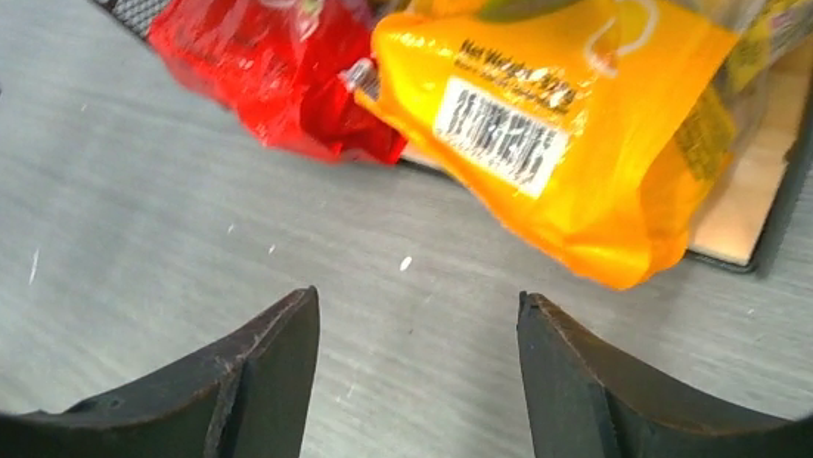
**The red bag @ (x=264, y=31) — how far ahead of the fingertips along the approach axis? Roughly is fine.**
~158 millimetres.

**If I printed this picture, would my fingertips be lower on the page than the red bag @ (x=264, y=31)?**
Yes.

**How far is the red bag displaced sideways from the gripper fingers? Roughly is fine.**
Left: 72 millimetres.

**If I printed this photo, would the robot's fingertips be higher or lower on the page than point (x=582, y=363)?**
Higher.

